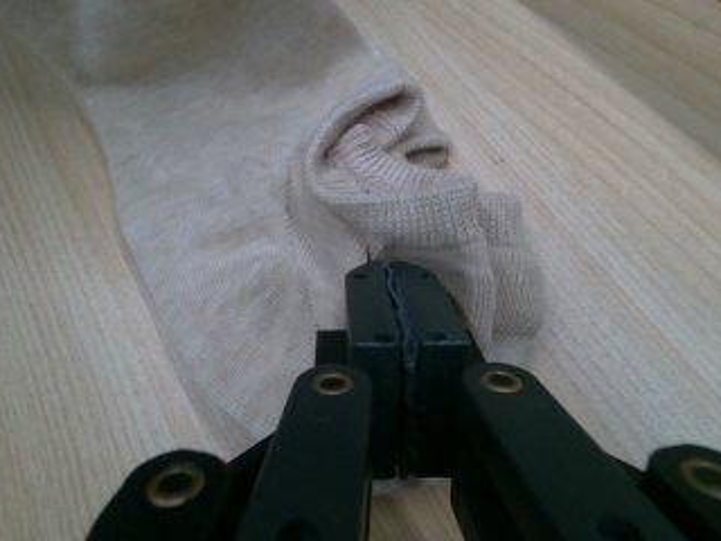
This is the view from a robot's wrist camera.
what is distance of the thicker ribbed cuff at [397, 179] to the camera
Options: 7.1 cm | 5.0 cm | 3.5 cm | 10.1 cm

10.1 cm

What's the z-distance of the point at [88, 273] from the camera?
Options: 5.0 cm | 12.7 cm | 8.0 cm

12.7 cm

Taking depth into account, what's the distance between the thicker ribbed cuff at [397, 179] and the point at [370, 246]?

1.6 cm

is the point at [526, 267] more distant from the lens than the point at [59, 244]
Options: Yes | No

No

Depth of the point at [156, 323] from the viewer?
Options: 12.0 cm | 21.1 cm

12.0 cm

camera to the point at [348, 282] distance pls
Options: 3.0 cm | 14.9 cm | 8.8 cm | 5.1 cm

8.8 cm

So how far away from us is the point at [370, 246] in this picture?
Options: 9.7 cm | 5.8 cm

9.7 cm

